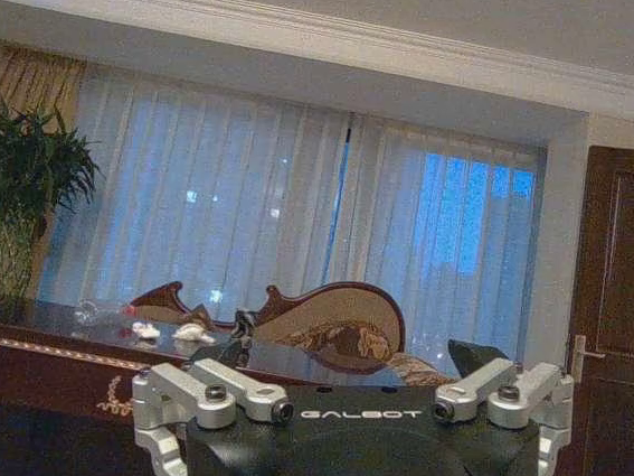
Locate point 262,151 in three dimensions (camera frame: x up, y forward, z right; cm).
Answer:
(65.7, 336.5, -41.6)

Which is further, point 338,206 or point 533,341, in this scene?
point 338,206

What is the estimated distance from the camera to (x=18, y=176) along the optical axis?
245.4cm

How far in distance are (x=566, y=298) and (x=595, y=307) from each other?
0.17 metres

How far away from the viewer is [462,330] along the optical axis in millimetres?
3208

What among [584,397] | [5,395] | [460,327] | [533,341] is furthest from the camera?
[460,327]

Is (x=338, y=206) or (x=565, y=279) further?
(x=338, y=206)

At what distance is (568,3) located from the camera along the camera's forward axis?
201.2cm

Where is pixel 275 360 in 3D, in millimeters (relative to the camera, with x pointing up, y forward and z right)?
(-313, 1115, -105)

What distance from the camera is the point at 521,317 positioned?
3214 millimetres

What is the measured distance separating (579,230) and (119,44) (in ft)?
9.72

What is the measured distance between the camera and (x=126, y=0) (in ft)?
8.27

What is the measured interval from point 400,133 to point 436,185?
49.2 centimetres

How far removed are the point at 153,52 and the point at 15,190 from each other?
117.8 cm

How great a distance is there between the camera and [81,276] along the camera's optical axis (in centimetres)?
321.2

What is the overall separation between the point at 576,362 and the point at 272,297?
1.68m

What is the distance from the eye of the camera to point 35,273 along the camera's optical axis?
3.13 m

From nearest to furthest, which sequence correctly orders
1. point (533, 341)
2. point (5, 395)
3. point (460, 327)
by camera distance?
point (5, 395)
point (533, 341)
point (460, 327)

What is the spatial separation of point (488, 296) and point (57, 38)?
3.48m

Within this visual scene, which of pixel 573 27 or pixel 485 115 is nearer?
pixel 573 27

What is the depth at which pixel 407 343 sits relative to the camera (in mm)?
3225

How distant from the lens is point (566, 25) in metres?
2.15

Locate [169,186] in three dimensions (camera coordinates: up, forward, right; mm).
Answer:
(388, 3333, -1114)
